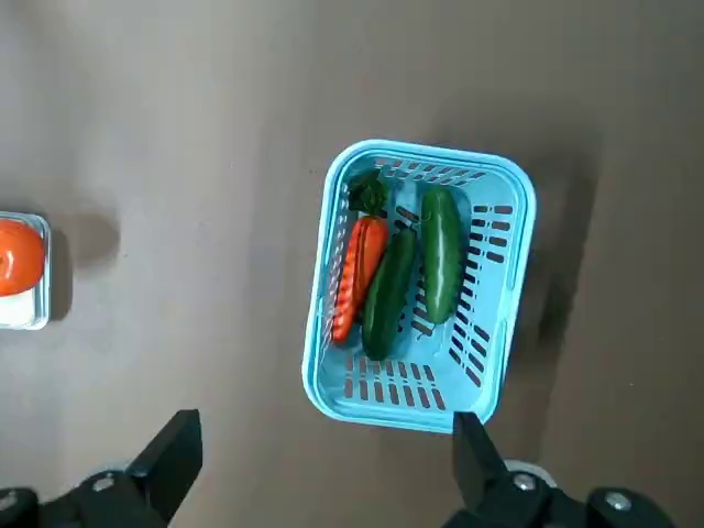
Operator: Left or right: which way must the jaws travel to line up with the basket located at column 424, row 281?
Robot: Right.
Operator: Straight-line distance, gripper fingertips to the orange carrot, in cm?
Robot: 36.8 centimetres.
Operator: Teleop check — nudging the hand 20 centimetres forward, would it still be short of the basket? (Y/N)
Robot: Y.
